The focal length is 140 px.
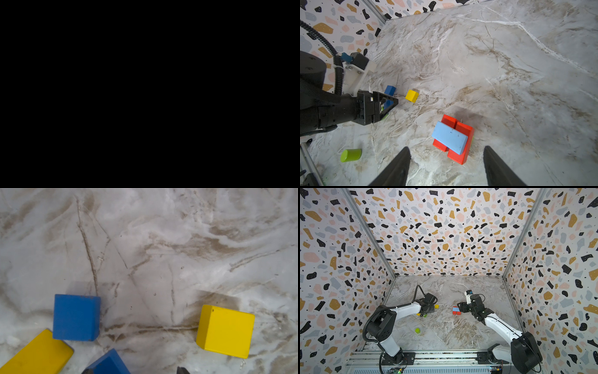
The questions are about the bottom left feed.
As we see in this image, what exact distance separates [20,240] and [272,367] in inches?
8.82

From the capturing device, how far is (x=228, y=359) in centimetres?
11.6

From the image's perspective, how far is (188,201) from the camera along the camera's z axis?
126 mm

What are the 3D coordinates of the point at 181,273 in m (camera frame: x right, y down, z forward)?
(0.025, -0.005, 0.120)

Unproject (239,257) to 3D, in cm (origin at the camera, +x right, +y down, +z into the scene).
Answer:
(7.1, -1.6, 12.5)

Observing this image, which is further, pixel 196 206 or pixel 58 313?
pixel 196 206

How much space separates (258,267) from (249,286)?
0.016 meters

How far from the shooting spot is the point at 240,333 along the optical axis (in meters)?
0.104

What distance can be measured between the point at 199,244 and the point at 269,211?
6.0cm

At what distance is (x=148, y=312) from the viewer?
0.378ft

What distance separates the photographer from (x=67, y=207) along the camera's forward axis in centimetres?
11.9

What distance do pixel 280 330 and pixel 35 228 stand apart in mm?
211

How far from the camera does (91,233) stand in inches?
4.65

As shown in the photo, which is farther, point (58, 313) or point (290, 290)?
point (290, 290)

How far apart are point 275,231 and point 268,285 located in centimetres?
4.0

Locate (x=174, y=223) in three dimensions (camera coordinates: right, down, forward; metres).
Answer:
(0.019, -0.042, 0.124)

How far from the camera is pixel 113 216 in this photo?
0.396 ft

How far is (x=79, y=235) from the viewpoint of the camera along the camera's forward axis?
0.385 feet

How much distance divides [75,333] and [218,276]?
0.380 ft

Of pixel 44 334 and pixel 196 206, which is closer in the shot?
pixel 44 334

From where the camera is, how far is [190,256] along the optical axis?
12.2 centimetres
